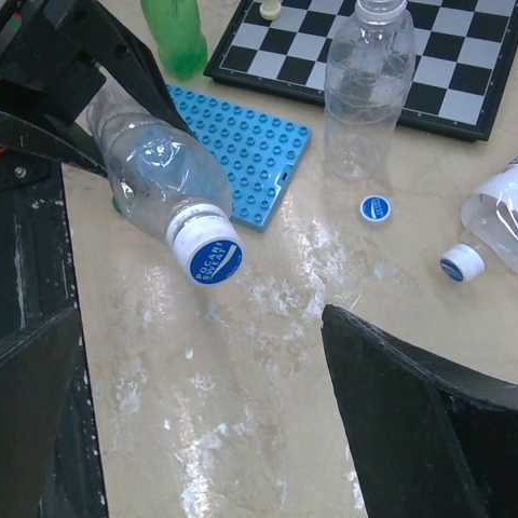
(1) If you scatter-plot the objects' pixel coordinates on matplotlib's default y-up axes without inverting them, which of the green bottle seen at column 174, row 22 or the blue baseplate is plotted lower?
Solution: The green bottle
(2) If an object at the centre and the green bottle seen at column 174, row 22 were listed from left to right, would the green bottle seen at column 174, row 22 be listed after or before the centre object?
Solution: Before
(3) Which direction should a lid resting on the blue baseplate be shifted in the image to cover the green bottle seen at column 174, row 22 instead, right or left?
Solution: Left
(4) Should an alarm that triggers when the blue baseplate is right of the gripper in the camera view stay silent?
Solution: No
(5) Splitting the photo down the middle, which half would be safe to throw away if the labelled bottle seen at column 500, row 215 is needed, right or left?
Solution: Left
